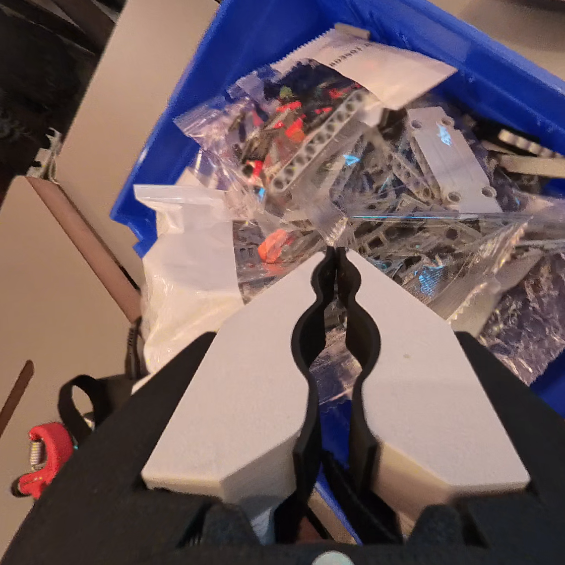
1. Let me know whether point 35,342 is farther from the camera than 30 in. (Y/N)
N
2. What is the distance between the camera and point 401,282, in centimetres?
16.9 cm
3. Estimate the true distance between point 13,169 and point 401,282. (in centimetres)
234.0 cm
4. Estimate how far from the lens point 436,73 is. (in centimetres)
19.8 cm
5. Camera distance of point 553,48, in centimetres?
23.8 cm
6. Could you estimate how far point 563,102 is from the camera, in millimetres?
154 mm
